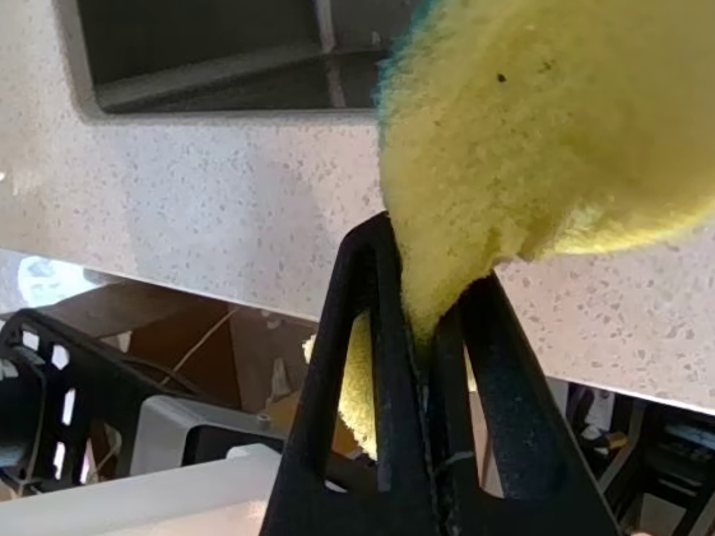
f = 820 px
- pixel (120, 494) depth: 16 inches
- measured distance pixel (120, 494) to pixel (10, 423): 10 inches
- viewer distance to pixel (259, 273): 17 inches
